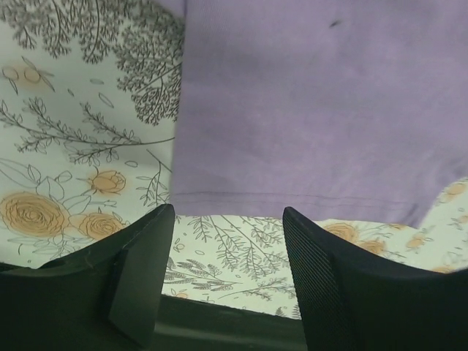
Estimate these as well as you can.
Question: Is the limp lavender t-shirt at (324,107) at a distance of less than 0.1 m from the tips of the gripper fingers? (yes/no)
Answer: yes

